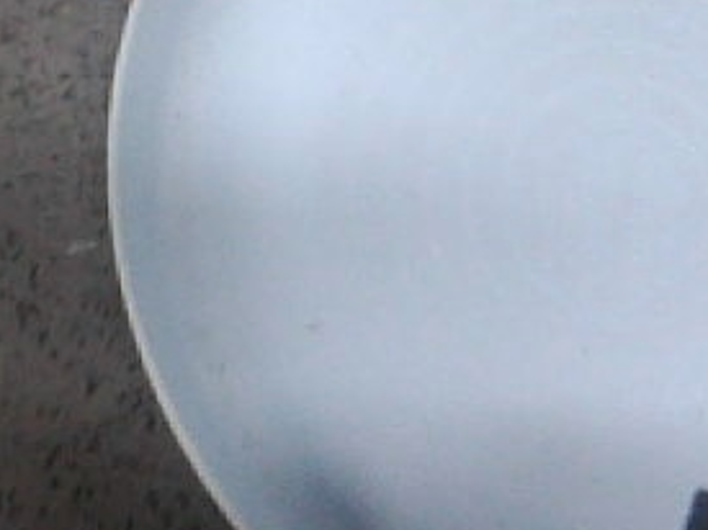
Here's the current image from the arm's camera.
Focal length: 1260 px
**Quick one: depth of the spot at pixel column 585, row 114? A rough figure will do.**
The spot at pixel column 585, row 114 appears at a camera distance of 237 millimeters.

**How far would I have to move to get from the spot at pixel column 75, row 235 to the spot at pixel column 348, row 142 in a straight line? A rough figure will do.**
Straight-line distance, the spot at pixel column 75, row 235 to the spot at pixel column 348, row 142: 51 millimeters.

**What's the camera depth reading for the spot at pixel column 348, row 142? A rough figure will do.**
Measured from the camera, the spot at pixel column 348, row 142 is 229 millimeters away.

**What distance is the spot at pixel column 454, row 461 from the camera at? A rough figure will do.**
The z-distance from the camera to the spot at pixel column 454, row 461 is 216 millimeters.

**Depth of the spot at pixel column 21, row 518 from the viewer? A rough figure will do.**
The distance from the camera to the spot at pixel column 21, row 518 is 203 millimeters.

**Find the distance between the spot at pixel column 500, row 423 and the camera. A rough figure will do.**
In this image, the depth of the spot at pixel column 500, row 423 is roughly 219 millimeters.

**What's the depth to the spot at pixel column 75, row 235? A rough figure will do.**
The distance between the camera and the spot at pixel column 75, row 235 comes out to 218 millimeters.

**What's the distance to the spot at pixel column 665, row 392 from the camera position? A rough figure will do.**
From the look of it, the spot at pixel column 665, row 392 is 225 millimeters from the camera.

